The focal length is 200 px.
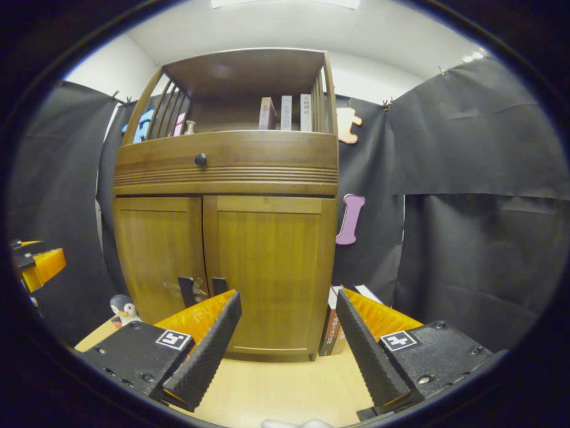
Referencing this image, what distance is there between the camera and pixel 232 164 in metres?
0.367

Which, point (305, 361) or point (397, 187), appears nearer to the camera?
point (305, 361)

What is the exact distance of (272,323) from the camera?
394 mm

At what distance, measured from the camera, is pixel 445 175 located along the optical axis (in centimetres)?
57.8

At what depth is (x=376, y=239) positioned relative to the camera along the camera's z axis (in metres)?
0.978

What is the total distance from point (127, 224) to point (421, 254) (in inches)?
46.50

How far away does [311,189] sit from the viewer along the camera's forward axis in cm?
37.0

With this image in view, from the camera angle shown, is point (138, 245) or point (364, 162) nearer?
point (138, 245)

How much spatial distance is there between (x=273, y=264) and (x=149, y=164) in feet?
1.296

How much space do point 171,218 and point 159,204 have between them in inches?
1.95

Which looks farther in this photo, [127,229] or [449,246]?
[449,246]

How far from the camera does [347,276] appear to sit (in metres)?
0.992

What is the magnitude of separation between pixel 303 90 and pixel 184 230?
773mm

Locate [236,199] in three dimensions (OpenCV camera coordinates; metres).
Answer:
(-0.097, -0.033, 0.366)

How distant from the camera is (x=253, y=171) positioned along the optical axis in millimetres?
368

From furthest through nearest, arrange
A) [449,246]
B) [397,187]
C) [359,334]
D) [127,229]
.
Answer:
[397,187] > [449,246] > [127,229] > [359,334]

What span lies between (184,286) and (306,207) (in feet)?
1.052

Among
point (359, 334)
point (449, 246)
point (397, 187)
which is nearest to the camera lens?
point (359, 334)

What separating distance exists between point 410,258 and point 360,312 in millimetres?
1002

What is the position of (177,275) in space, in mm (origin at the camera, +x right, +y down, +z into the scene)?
(-257, 163, 376)

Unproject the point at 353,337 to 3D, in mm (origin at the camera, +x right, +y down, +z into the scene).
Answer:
(43, 89, 90)

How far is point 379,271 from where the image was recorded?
982mm

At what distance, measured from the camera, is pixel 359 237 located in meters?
0.980
